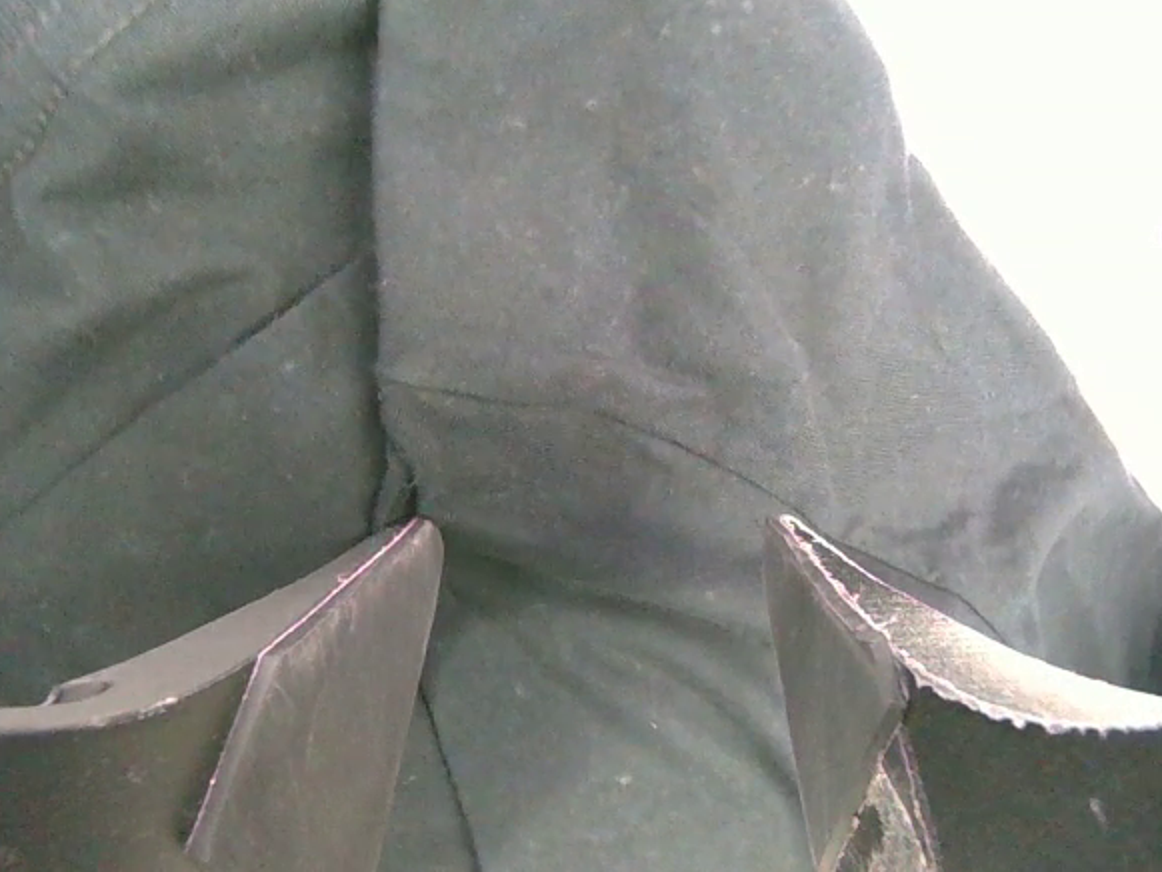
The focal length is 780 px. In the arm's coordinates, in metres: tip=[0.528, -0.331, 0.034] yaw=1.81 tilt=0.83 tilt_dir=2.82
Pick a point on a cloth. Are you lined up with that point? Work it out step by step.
Cloth: at (531, 231)
Spot straight below the gripper: (577, 516)
Gap right in the image ≈ -0.008 m
Gap up in the image ≈ 0.055 m
Image right, in the arm's axes = (cos(yaw), sin(yaw)) = (cos(1.81), sin(1.81)) = (-0.237, 0.972)
Image up, in the arm's axes = (-sin(yaw), cos(yaw)) = (-0.972, -0.237)
Move = gap right · image right + gap up · image up = -0.008 · (-0.237, 0.972) + 0.055 · (-0.972, -0.237) = (-0.052, -0.021) m
Target = tip + move = (0.528, -0.331) + (-0.052, -0.021) = (0.476, -0.352) m
Length of the move = √((-0.052)² + (-0.021)²) = 0.056 m
Lined up (within 0.02 m)? 0.056 ≥ 0.02, so no
